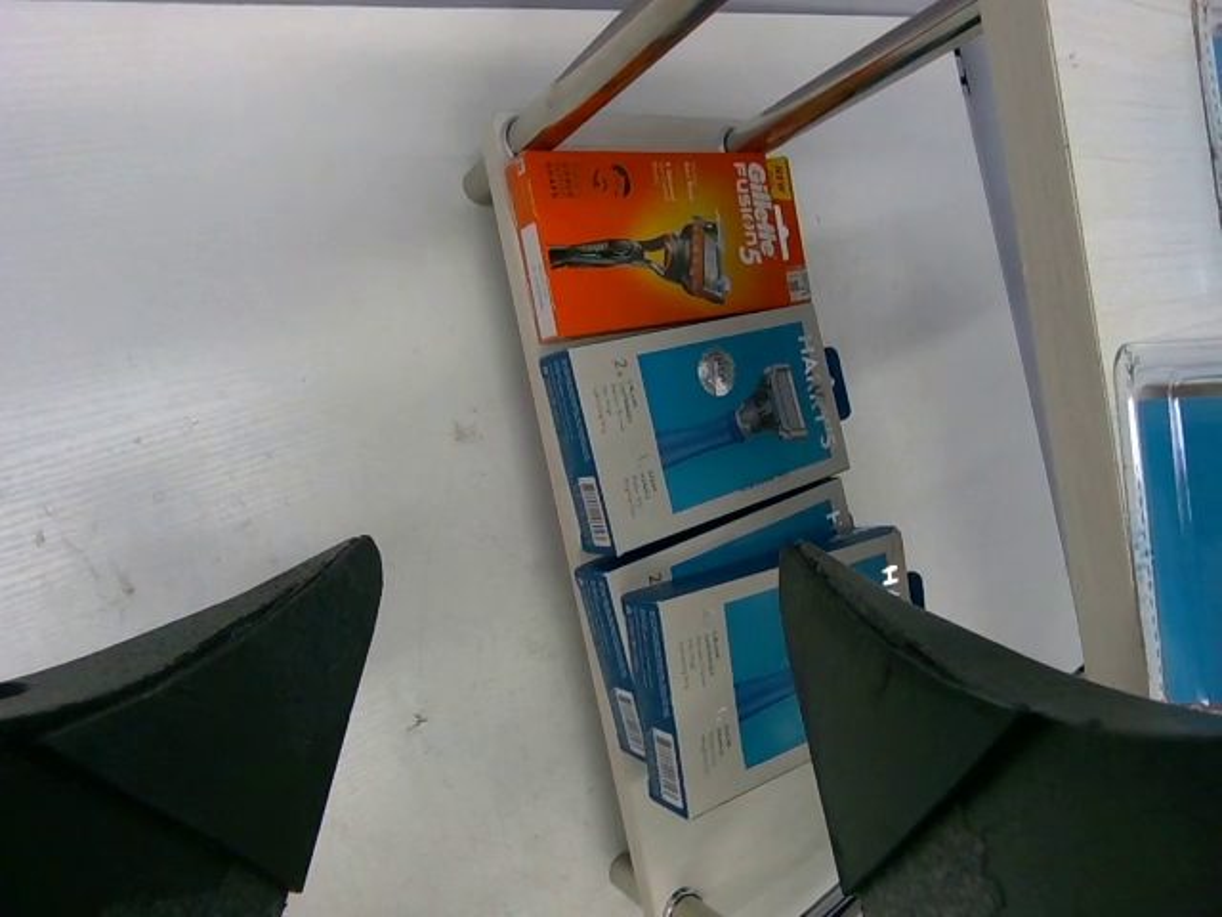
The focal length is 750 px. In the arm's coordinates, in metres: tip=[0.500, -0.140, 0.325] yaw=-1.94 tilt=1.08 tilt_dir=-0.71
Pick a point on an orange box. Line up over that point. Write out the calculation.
Orange box: pixel (638, 239)
Going straight down, the gripper lands at: (309, 544)
Offset right in the picture ≈ 0.153 m
Offset up in the picture ≈ 0.174 m
Picture right, in the arm's axes = (cos(yaw), sin(yaw)) = (cos(-1.94), sin(-1.94)) = (-0.361, -0.933)
Picture up, in the arm's axes = (-sin(yaw), cos(yaw)) = (0.933, -0.361)
Move = offset right · picture right + offset up · picture up = 0.153 · (-0.361, -0.933) + 0.174 · (0.933, -0.361) = (0.107, -0.206) m
New position = tip + move = (0.500, -0.140) + (0.107, -0.206) = (0.607, -0.346) m
Distance to move = √(0.107² + (-0.206)²) = 0.232 m
Lined up before moving (within 0.02 m)? 0.232 ≥ 0.02, so no
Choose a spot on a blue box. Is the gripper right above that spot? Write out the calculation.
Blue box: pixel (812, 514)
Going straight down, the gripper lands at: (309, 544)
Offset right in the picture ≈ 0.282 m
Offset up in the picture ≈ 0.021 m
Picture right, in the arm's axes = (cos(yaw), sin(yaw)) = (cos(-1.94), sin(-1.94)) = (-0.361, -0.933)
Picture up, in the arm's axes = (-sin(yaw), cos(yaw)) = (0.933, -0.361)
Move = offset right · picture right + offset up · picture up = 0.282 · (-0.361, -0.933) + 0.021 · (0.933, -0.361) = (-0.082, -0.271) m
New position = tip + move = (0.500, -0.140) + (-0.082, -0.271) = (0.418, -0.411) m
Distance to move = √((-0.082)² + (-0.271)²) = 0.283 m
Lined up (within 0.02 m)? 0.283 ≥ 0.02, so no
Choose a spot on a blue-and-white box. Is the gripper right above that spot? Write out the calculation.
Blue-and-white box: pixel (690, 425)
Going straight down, the gripper lands at: (309, 544)
Offset right in the picture ≈ 0.184 m
Offset up in the picture ≈ 0.070 m
Picture right, in the arm's axes = (cos(yaw), sin(yaw)) = (cos(-1.94), sin(-1.94)) = (-0.361, -0.933)
Picture up, in the arm's axes = (-sin(yaw), cos(yaw)) = (0.933, -0.361)
Move = offset right · picture right + offset up · picture up = 0.184 · (-0.361, -0.933) + 0.070 · (0.933, -0.361) = (-0.001, -0.197) m
New position = tip + move = (0.500, -0.140) + (-0.001, -0.197) = (0.499, -0.337) m
Distance to move = √((-0.001)² + (-0.197)²) = 0.197 m
Lined up (within 0.02 m)? 0.197 ≥ 0.02, so no
